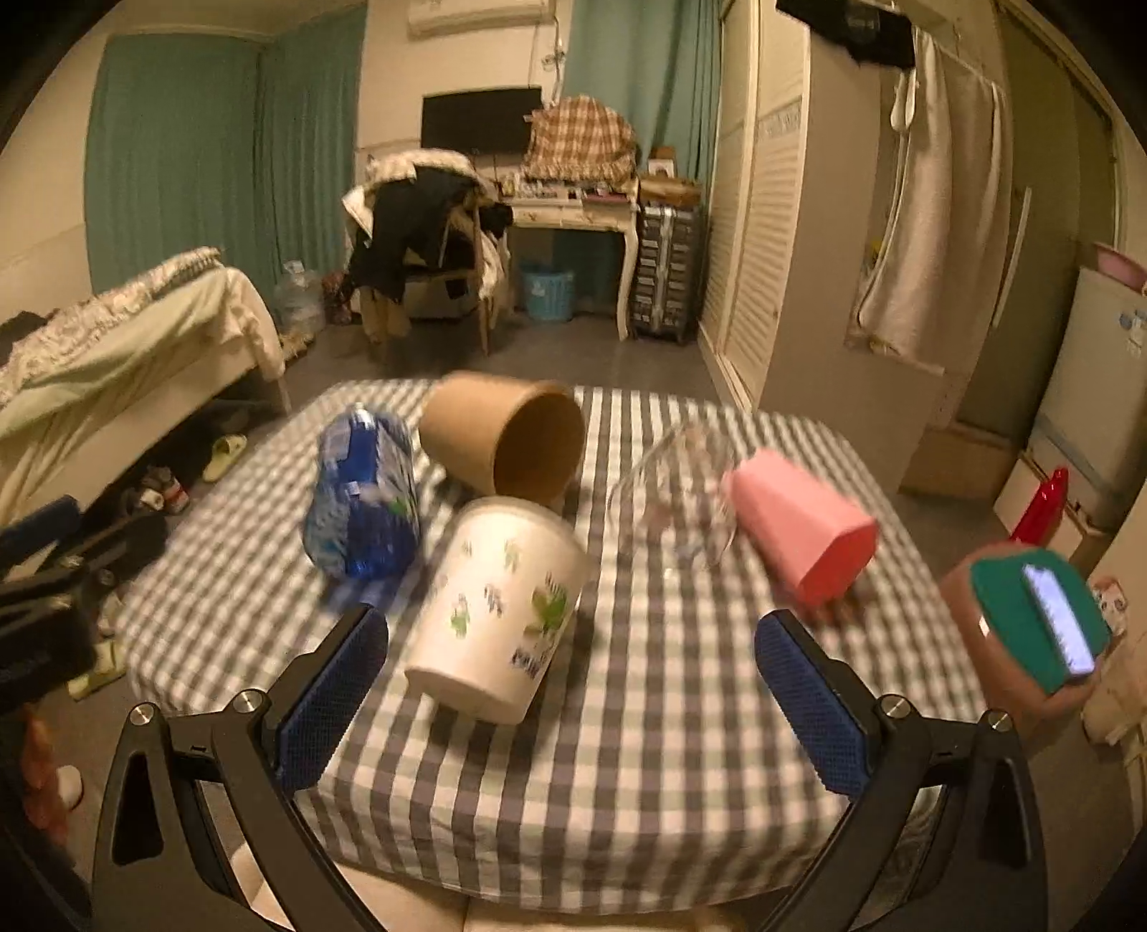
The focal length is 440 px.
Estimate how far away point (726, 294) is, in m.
1.67
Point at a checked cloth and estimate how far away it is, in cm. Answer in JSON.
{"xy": [651, 781], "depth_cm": 15.4}
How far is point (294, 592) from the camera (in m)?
0.22
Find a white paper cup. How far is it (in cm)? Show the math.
Pixel: (511, 574)
Edge pixels: (432, 582), (563, 634)
Size in the image = √((563 - 432)² + (634 - 582)²) = 141 px
Actual size ≈ 6.0 cm
Depth = focal length × actual size / size in the image = 440 × 6.0 / 141 = 18.7 cm
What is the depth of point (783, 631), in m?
0.09
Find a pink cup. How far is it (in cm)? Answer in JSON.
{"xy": [814, 535], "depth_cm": 21.2}
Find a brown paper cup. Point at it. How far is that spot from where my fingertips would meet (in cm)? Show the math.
Where the fingertips would meet: pixel (577, 603), depth ≈ 12.9 cm
Brown paper cup: pixel (467, 425), depth ≈ 26.0 cm
Ahead = object depth - fingertip depth = 26.0 - 12.9 = 13.1 cm
Right of the fingertips ≈ -6.5 cm
Down from the fingertips ≈ -7.0 cm
Total distance = √(ahead² + right² + down²) = √(13.1² + (-6.5)² + (-7.0)²) = 16.2 cm
